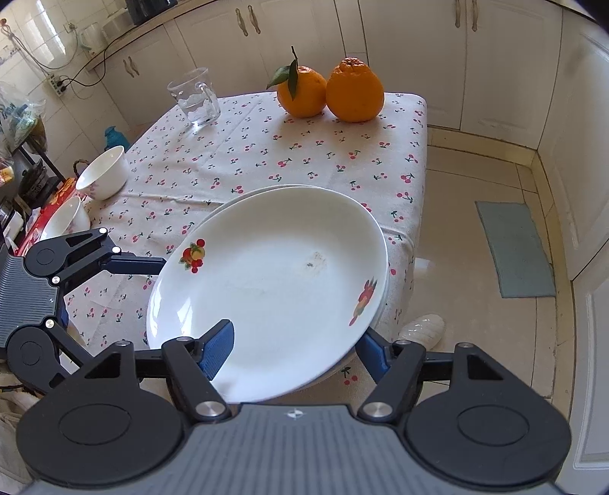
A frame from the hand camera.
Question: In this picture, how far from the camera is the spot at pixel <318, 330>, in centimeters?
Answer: 15.9

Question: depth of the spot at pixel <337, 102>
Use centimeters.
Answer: 33.4

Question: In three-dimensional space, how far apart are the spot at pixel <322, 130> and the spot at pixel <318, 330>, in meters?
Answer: 0.302

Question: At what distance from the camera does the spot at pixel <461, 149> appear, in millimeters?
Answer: 1006

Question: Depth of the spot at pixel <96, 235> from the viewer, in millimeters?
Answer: 206

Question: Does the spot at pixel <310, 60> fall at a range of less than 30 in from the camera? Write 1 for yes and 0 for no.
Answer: 0

